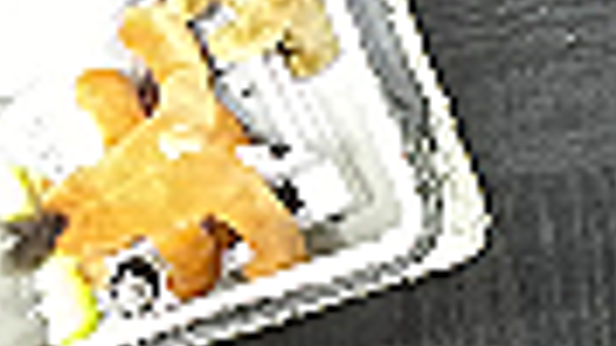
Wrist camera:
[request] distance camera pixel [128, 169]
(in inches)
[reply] 15.0in
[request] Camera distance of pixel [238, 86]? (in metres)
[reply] 0.427m
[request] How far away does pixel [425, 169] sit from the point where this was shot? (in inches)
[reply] 12.1in
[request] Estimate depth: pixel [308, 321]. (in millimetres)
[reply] 504mm
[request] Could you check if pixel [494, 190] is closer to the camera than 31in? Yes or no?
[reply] yes
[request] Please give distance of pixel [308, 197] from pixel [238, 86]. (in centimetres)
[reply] 9.4cm
